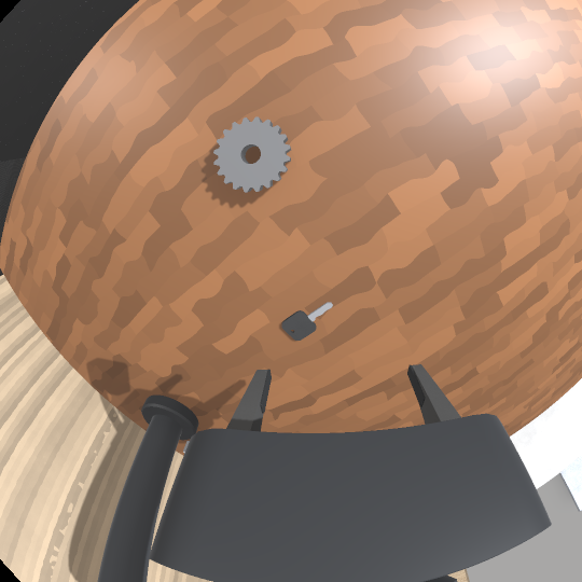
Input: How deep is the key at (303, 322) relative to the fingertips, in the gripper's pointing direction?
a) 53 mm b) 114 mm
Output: b)
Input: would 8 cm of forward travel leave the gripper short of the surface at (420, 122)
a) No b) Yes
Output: b)
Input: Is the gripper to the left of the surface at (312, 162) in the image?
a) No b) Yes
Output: a)
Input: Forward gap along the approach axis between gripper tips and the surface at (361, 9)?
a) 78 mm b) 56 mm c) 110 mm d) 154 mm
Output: c)
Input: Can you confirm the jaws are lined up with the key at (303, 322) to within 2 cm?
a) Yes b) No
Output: b)
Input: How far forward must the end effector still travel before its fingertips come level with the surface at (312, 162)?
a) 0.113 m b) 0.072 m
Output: a)
